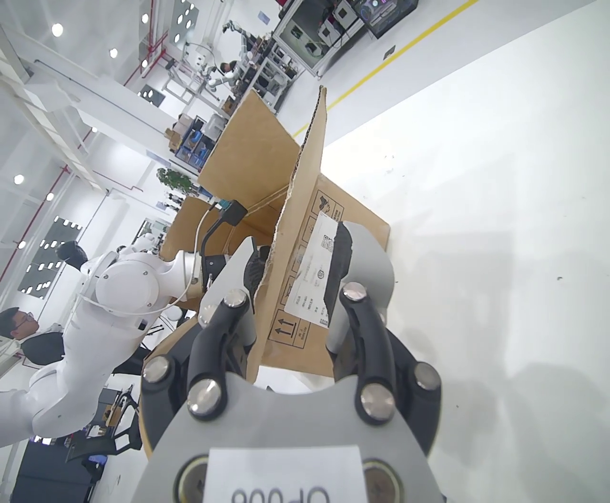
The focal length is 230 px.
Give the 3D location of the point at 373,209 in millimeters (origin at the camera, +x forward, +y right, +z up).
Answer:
(414, 141, 59)

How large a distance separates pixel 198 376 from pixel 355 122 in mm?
2230

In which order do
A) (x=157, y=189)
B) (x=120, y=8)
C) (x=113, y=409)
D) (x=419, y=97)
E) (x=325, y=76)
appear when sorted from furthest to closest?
1. (x=157, y=189)
2. (x=120, y=8)
3. (x=113, y=409)
4. (x=325, y=76)
5. (x=419, y=97)

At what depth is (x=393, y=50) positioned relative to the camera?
193.6 cm

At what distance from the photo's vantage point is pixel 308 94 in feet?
11.384

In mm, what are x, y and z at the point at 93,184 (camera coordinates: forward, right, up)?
(6805, -6252, 1802)

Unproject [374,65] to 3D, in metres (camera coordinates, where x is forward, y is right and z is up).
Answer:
(2.107, 0.759, 1.705)

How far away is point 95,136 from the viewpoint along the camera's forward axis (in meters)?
6.551

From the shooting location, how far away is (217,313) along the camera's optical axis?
3.22 inches

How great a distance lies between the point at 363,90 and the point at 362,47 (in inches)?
38.07

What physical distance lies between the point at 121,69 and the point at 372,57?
7082 mm

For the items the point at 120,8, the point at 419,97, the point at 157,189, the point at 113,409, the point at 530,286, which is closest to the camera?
the point at 530,286

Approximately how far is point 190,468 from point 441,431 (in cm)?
26.2

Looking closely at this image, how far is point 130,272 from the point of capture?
292mm

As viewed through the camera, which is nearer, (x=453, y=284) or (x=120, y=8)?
(x=453, y=284)

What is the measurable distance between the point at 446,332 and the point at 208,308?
0.848ft

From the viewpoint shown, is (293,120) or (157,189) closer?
(293,120)

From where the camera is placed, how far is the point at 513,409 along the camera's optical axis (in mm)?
169

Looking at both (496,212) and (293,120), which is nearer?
(496,212)

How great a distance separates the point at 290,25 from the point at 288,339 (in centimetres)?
404.0

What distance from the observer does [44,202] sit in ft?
20.438

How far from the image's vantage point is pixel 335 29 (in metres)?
2.716

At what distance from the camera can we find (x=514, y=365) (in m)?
0.182
